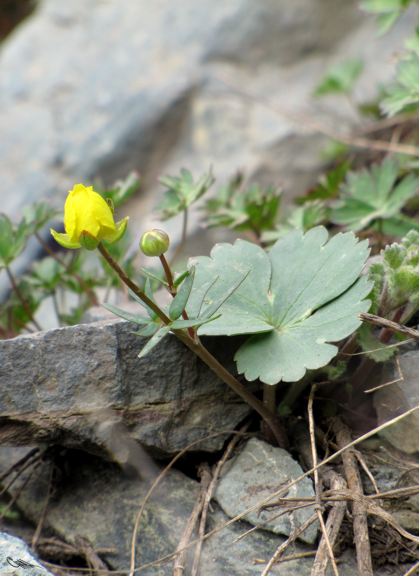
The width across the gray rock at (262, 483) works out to 20 mm.
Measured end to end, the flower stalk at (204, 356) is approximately 61 mm.
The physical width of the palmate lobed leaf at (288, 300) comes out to 43 mm.
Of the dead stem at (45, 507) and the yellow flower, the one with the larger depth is the dead stem.
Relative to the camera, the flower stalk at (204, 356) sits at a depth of 133 mm.
